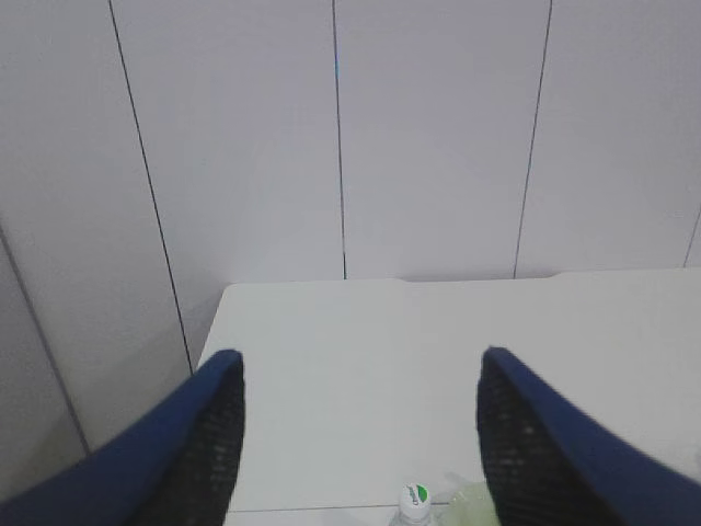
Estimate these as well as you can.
(1) Check whether the distance from the camera to the bottle cap located at (414, 499) is below 30 in. Yes or no?
Solution: Yes.
(2) What's the range from the camera to the panelled wall located at (438, 132)? Tell me briefly.
Solution: The depth is 44.6 in.
(3) does the spot at (479, 365) sit closer to the lens than the spot at (153, 380) does
Yes or no?
Solution: Yes.
(4) Say how far the bottle cap located at (414, 499) is from the spot at (479, 365). Tell me briefly.
Solution: My estimate is 19.2 in.
(5) Give the depth of the spot at (669, 95) relative to the camera. Tell me briefly.
Solution: The depth is 43.7 in.
